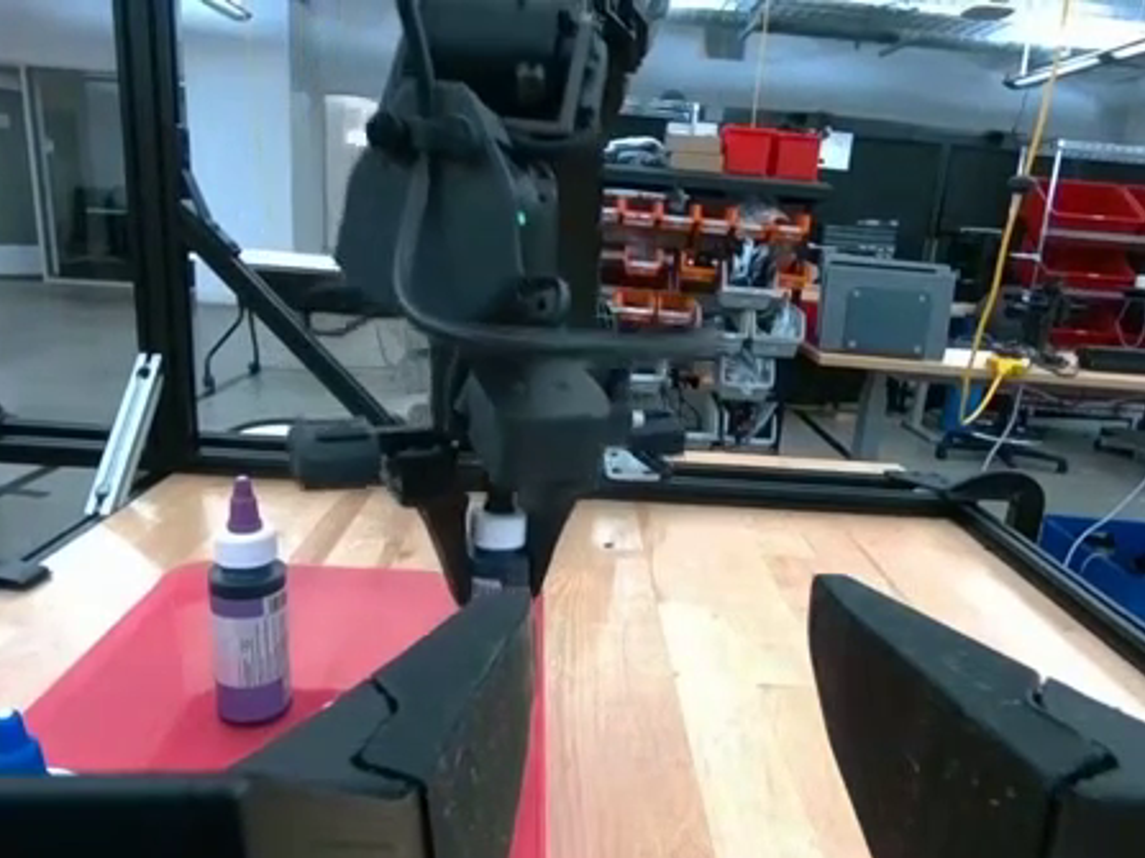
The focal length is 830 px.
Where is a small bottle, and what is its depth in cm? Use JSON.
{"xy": [247, 574], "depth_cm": 38.0}
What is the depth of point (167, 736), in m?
0.384
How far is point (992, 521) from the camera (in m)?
0.754
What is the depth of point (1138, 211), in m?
3.216
